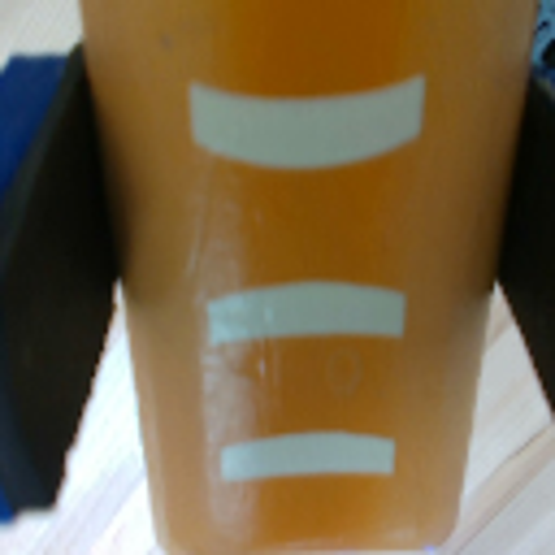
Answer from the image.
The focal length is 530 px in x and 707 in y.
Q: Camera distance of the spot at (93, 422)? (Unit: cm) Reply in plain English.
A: The depth is 40.2 cm.
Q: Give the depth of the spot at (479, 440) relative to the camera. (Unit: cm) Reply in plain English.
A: Looks like 42.3 cm.
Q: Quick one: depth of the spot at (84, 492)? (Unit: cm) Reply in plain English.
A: Roughly 41.8 cm.
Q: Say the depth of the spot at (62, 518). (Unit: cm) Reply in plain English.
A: Around 42.4 cm.
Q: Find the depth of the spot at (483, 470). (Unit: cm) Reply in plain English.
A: Close to 43.0 cm.
